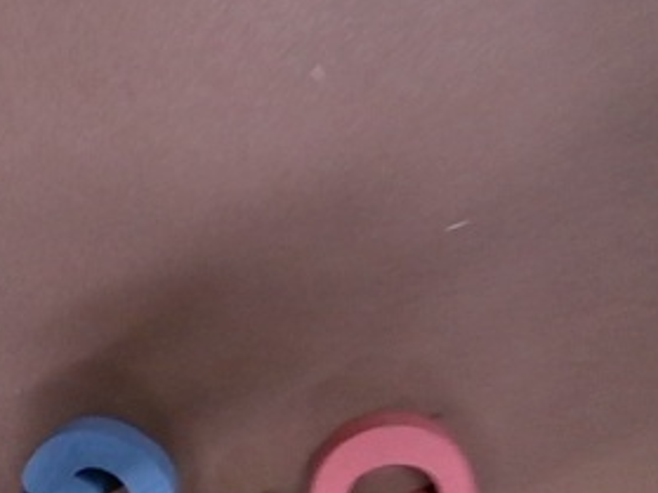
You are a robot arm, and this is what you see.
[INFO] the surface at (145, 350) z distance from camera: 7.0 inches
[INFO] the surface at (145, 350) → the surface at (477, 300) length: 2.6 inches
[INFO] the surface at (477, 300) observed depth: 7.3 inches
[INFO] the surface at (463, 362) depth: 7.3 inches
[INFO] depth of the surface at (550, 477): 7.6 inches
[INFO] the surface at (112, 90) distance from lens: 6.7 inches
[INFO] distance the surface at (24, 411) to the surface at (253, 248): 2.2 inches
